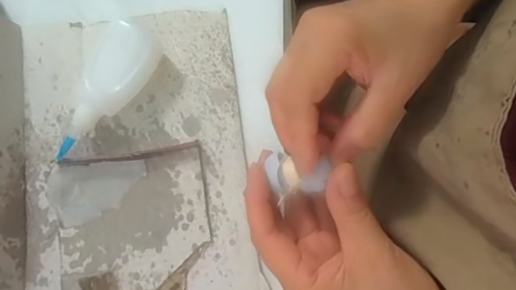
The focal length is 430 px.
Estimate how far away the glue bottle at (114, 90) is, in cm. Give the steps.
Opposite edges: (141, 26), (60, 160)
True span ≈ 10.9 cm
Span in pixels = √((141 − 60)² + (160 − 26)²) = 157 px
Distance = focal length × true span / span in pixels = 430 × 10.9 / 157 = 29.9 cm
